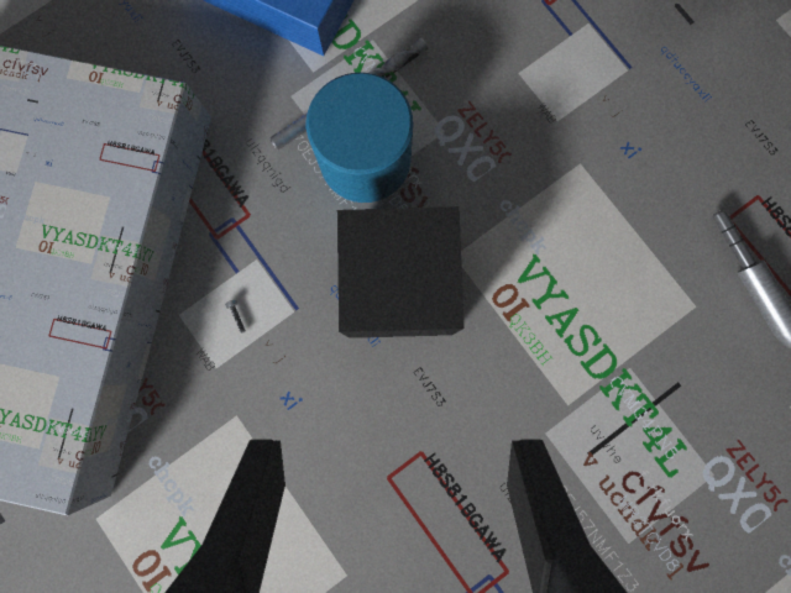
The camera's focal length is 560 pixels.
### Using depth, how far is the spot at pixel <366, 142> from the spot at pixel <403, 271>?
0.058 m

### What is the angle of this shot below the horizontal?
83°

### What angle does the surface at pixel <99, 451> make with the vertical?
0°

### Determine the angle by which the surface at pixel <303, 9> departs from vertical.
90°

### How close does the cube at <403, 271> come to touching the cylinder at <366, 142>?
0.017 m

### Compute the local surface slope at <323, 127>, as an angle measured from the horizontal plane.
0°

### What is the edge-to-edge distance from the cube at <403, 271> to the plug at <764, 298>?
0.128 m

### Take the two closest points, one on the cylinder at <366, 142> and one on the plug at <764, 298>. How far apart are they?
0.149 m

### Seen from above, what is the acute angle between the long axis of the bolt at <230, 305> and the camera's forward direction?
23°

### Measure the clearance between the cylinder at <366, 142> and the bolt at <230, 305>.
0.072 m

